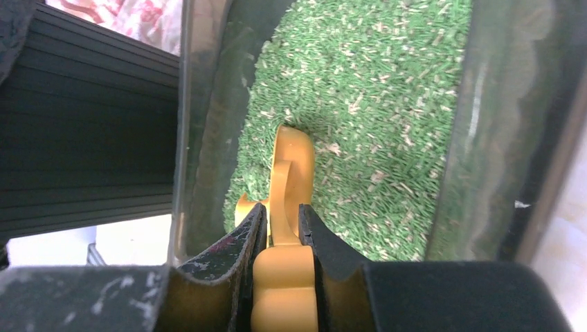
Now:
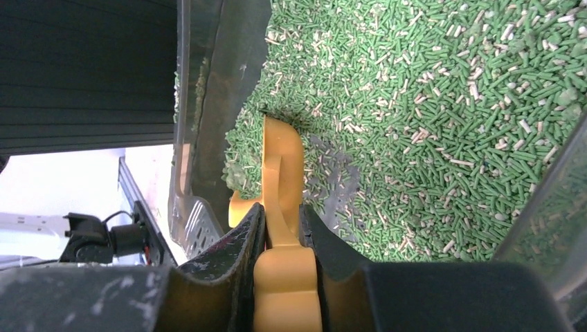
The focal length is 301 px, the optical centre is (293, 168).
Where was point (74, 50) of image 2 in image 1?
[92, 137]
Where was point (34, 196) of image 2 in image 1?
out of view
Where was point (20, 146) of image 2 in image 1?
[27, 227]
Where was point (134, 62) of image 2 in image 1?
[139, 144]
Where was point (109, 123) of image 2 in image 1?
[113, 198]
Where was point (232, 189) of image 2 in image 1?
hidden
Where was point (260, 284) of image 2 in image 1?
moved
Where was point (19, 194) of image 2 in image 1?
out of view
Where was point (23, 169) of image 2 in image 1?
out of view
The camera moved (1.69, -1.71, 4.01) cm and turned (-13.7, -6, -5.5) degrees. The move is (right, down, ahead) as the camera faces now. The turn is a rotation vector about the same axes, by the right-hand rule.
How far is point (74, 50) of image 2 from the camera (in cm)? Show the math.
In image 1: (92, 137)
Lens distortion: small
Corrected for the turn = (92, 137) rotated by (13.7, 6, 5.5) degrees = (132, 47)
Disparity in x = 132 − 74 = 58 px
Pixels from centre = 132 − 293 = -161 px
Depth = (focal length × move right − pixels from centre × move ahead) ÷ disparity = (301 × 1.69 − (-161) × 4.01) ÷ 58 = (508.69 − (-645.61)) ÷ 58 = 1154.3 ÷ 58 = 19.9 cm
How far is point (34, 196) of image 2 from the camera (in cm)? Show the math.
In image 1: out of view, so can't triangulate
Depth ≈ 75.0 cm
